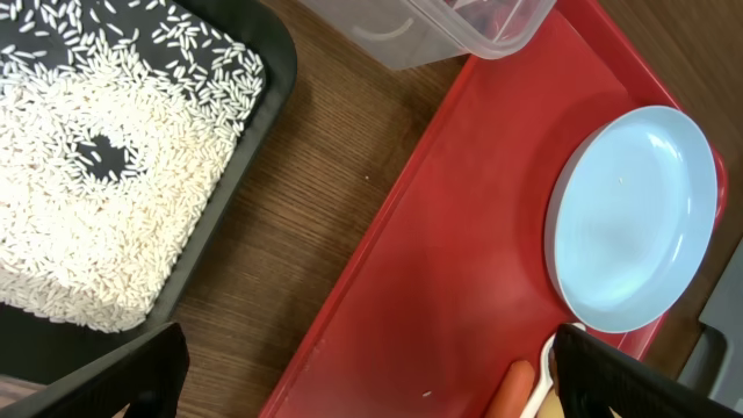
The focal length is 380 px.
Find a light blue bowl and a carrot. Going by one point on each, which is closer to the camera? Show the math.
Light blue bowl: pixel (633, 203), depth ≈ 32.0 cm
Carrot: pixel (514, 389), depth ≈ 28.6 cm
Compare the depths: 28.6 < 32.0
Closer: carrot
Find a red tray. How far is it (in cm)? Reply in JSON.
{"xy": [445, 308], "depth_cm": 27.1}
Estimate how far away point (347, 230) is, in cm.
23.8
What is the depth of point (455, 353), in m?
0.28
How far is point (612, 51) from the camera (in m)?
0.28
